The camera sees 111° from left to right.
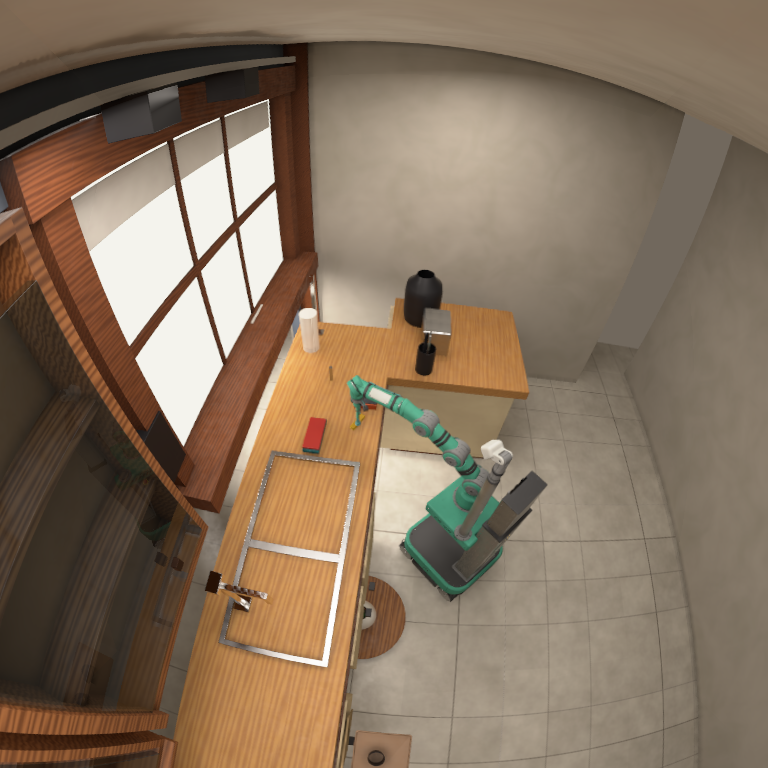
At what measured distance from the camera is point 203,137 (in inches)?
55.14

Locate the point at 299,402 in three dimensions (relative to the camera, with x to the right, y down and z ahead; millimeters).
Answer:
(-486, 106, 2236)

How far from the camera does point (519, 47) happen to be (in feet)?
3.457

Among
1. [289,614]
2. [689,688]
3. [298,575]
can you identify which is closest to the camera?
[289,614]

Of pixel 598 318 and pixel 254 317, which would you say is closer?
pixel 254 317

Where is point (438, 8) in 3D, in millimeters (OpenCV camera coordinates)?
(101, -695, 491)

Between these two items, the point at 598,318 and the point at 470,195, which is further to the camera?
the point at 598,318

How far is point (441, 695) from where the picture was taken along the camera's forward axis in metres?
1.884

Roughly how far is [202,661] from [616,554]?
287.0 cm

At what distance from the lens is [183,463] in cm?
152.5

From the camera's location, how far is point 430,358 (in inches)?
91.21

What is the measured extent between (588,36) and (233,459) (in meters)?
1.967

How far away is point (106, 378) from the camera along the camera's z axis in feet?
3.427

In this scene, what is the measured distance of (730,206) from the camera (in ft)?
6.766

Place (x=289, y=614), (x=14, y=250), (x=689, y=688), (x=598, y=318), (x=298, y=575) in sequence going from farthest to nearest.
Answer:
(x=598, y=318), (x=689, y=688), (x=298, y=575), (x=289, y=614), (x=14, y=250)

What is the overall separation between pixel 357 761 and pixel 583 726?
5.664ft

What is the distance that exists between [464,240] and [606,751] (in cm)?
384.4

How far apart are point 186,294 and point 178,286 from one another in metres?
0.101

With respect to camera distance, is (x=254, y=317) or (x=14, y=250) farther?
(x=254, y=317)

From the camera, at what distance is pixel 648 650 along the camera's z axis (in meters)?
1.953

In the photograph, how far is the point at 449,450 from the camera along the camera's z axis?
1.749 meters

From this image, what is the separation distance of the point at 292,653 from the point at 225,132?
238.2 cm

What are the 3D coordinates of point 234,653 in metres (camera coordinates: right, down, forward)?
(-0.621, 1.120, 1.294)
